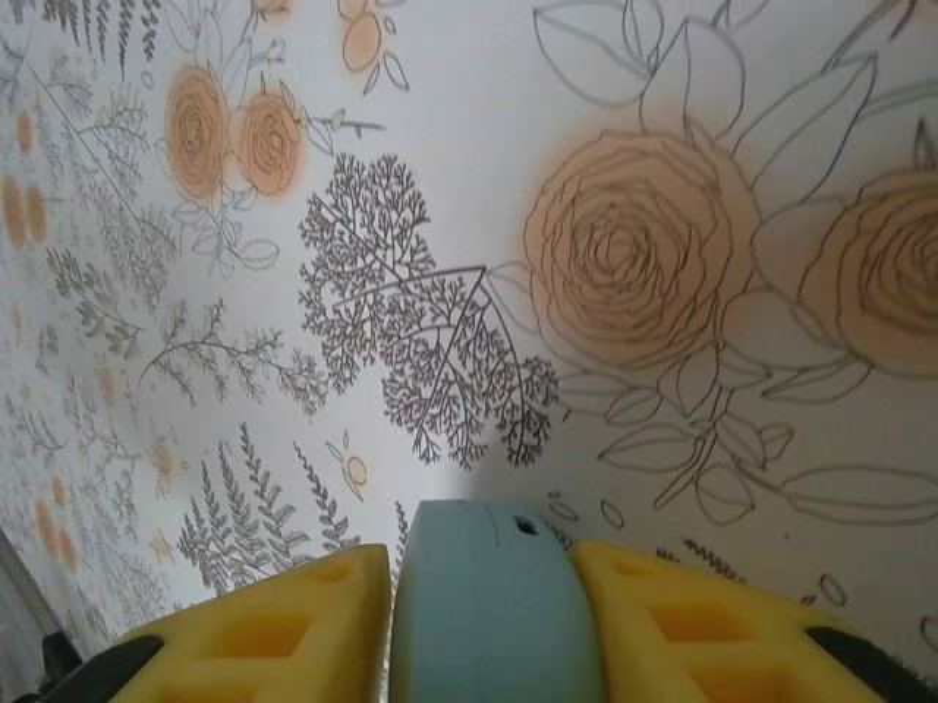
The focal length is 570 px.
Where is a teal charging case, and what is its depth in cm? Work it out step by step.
Position in the image: (493, 615)
Edges: (396, 601), (588, 601)
Size in pixels = 588 - 396 = 192 px
True size ≈ 2.7 cm
Distance = focal length × true size / size in pixels = 570 × 2.7 / 192 = 8.0 cm
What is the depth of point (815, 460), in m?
0.08
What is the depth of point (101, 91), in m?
0.22
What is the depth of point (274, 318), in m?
0.16
